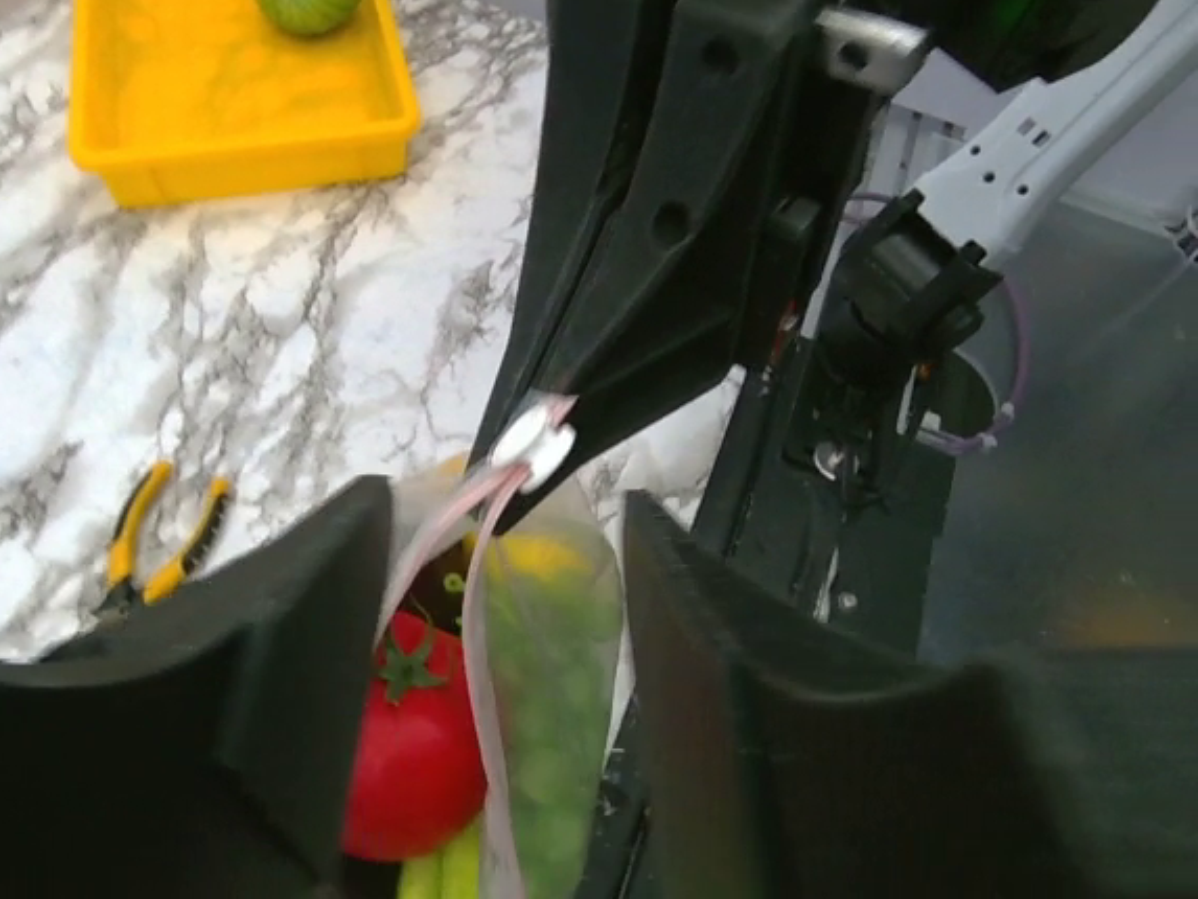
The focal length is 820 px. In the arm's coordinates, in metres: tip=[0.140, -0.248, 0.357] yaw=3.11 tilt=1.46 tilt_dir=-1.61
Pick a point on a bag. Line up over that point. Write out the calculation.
Bag: at (536, 841)
Where the gripper would land: (474, 797)
Gap right in the picture ~ 0.021 m
Gap up in the picture ~ -0.036 m
Picture right, in the arm's axes = (cos(yaw), sin(yaw)) = (cos(3.11), sin(3.11)) = (-1.000, 0.032)
Picture up, in the arm's axes = (-sin(yaw), cos(yaw)) = (-0.032, -1.000)
Move = gap right * picture right + gap up * picture up = 0.021 * (-1.000, 0.032) + (-0.036) * (-0.032, -1.000) = (-0.020, 0.037) m
New position = tip + move = (0.140, -0.248) + (-0.020, 0.037) = (0.120, -0.211) m
Distance to move = sqrt((-0.020)**2 + 0.037**2) = 0.042 m
Lined up already (within 0.02 m)? 0.042 >= 0.02, so no
